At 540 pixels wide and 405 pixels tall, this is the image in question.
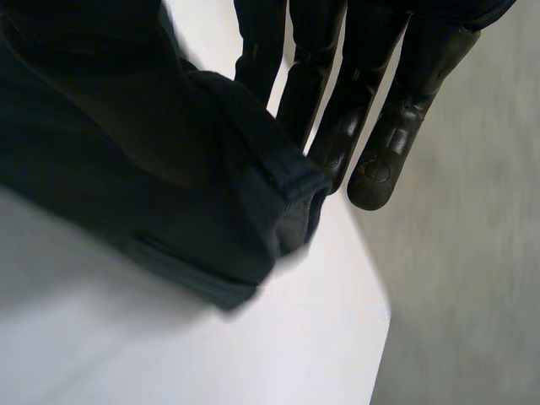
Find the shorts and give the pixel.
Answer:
[169,186]

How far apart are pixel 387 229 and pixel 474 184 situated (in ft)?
0.539

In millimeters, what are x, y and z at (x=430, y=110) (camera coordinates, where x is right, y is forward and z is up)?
(272, 548, 147)

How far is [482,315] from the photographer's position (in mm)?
595

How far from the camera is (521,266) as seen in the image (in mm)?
545

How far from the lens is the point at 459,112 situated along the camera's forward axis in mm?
530

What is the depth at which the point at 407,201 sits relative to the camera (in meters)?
0.603

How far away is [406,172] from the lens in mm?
591

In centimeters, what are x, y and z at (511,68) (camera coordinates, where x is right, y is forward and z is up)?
(36.2, 48.6, 19.4)

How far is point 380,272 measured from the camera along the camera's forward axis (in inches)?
25.99

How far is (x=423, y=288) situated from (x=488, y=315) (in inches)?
4.40

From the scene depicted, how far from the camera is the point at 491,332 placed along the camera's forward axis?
59.5cm

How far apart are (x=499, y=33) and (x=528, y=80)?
82 millimetres

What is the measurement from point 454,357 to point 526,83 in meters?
0.502

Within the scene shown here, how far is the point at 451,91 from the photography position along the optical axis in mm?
528
